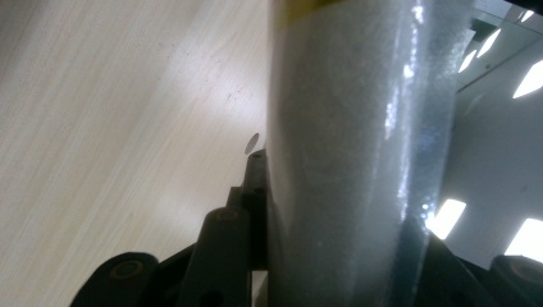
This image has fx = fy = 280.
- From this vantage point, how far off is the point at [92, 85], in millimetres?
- Roughly 194 mm from the viewpoint.
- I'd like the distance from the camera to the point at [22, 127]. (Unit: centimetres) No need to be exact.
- Estimated at 17 cm.
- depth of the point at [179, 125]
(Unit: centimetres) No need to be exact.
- That's 29 cm.
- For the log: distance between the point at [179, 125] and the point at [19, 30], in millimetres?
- My estimate is 152 mm.
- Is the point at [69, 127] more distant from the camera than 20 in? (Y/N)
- N
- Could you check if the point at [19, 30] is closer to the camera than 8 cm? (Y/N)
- N
